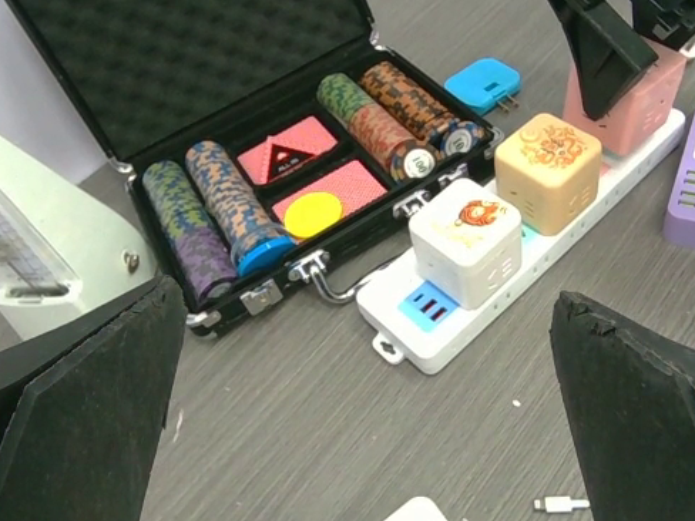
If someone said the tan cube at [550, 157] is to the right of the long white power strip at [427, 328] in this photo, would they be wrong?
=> No
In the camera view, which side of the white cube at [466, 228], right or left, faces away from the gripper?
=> Right
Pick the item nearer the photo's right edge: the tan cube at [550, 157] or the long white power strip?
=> The tan cube
